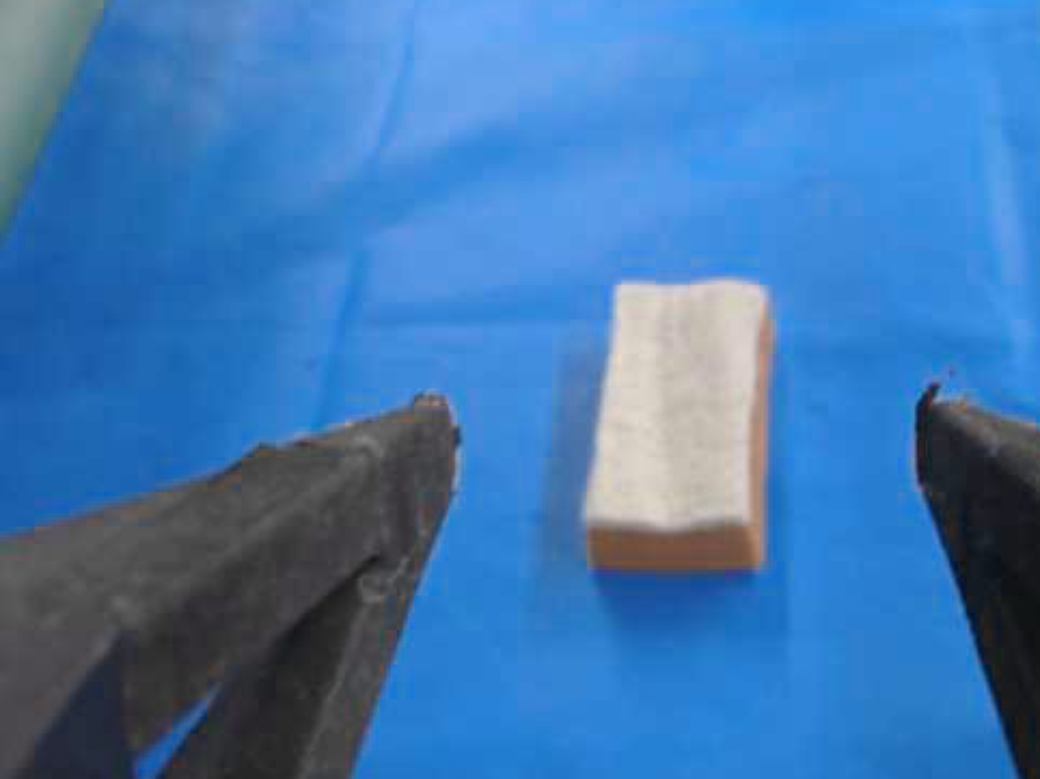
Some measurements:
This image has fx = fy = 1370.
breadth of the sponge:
5.7 cm.
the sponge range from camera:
45.5 cm.
